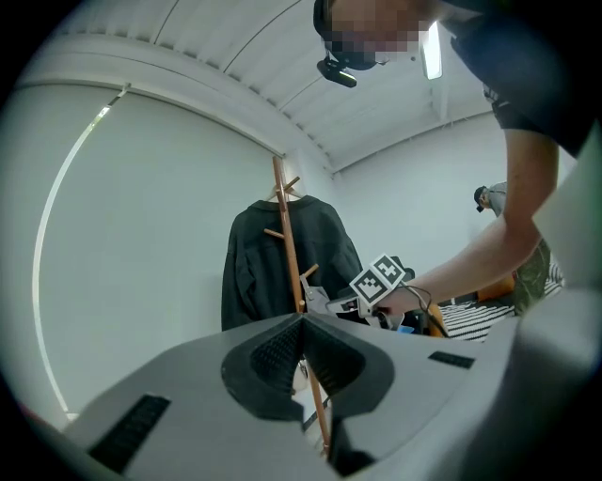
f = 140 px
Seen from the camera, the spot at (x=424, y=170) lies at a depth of 1.64 metres.
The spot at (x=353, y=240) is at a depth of 2.26 metres.
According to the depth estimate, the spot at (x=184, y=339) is 0.52 metres from the camera.
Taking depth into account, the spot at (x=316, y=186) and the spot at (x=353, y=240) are 1.08 metres apart.
